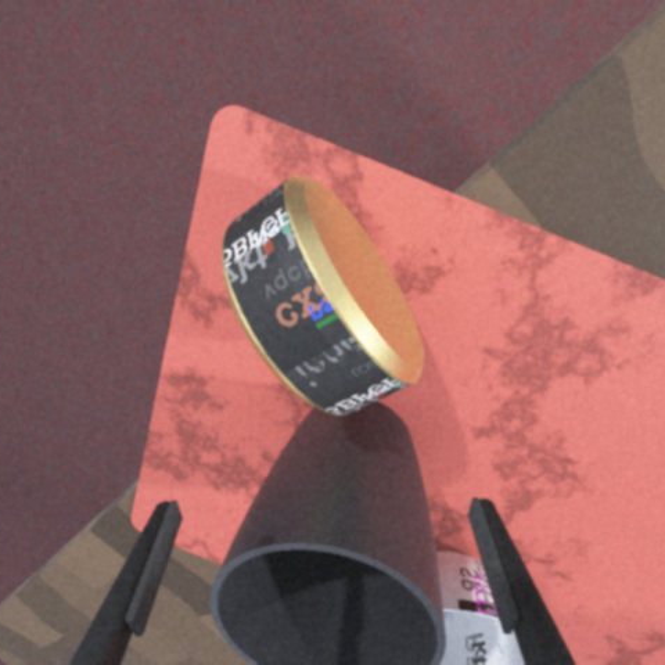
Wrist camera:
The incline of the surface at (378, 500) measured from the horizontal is 88 deg.
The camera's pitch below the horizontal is 64 deg.
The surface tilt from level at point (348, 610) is 86 deg.
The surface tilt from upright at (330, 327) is 89 deg.
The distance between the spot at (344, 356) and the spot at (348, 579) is 14 centimetres.
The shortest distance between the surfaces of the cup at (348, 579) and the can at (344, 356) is 2 centimetres.
